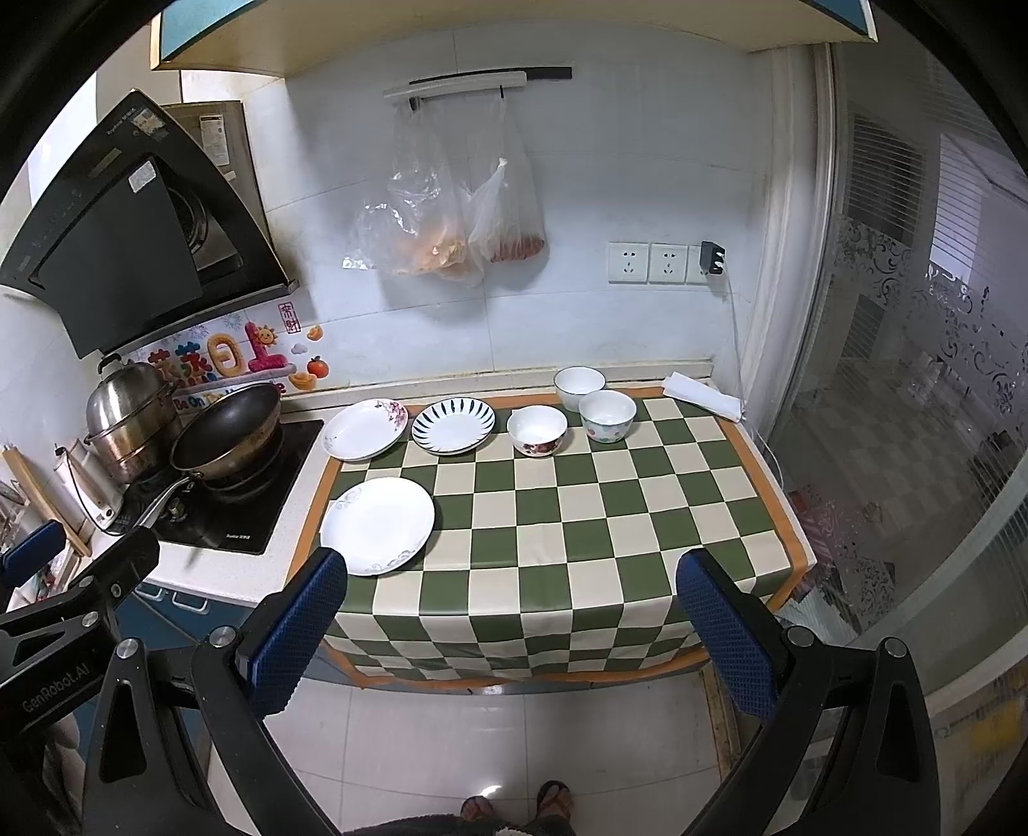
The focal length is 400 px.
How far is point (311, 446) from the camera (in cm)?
85.1
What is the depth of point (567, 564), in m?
0.585
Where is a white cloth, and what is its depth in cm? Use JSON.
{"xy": [680, 387], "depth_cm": 85.8}
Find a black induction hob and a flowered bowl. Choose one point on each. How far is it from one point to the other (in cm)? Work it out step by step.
Black induction hob: pixel (198, 521), depth ≈ 68.2 cm
Flowered bowl: pixel (608, 413), depth ≈ 78.3 cm
Gap across the image ≈ 93.9 cm
Depth gap = 78.3 - 68.2 = 10.1 cm
Total distance = √(gap across the image² + depth gap²) = √(93.9² + 10.1²) = 94.4 cm
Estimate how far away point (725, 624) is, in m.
0.079
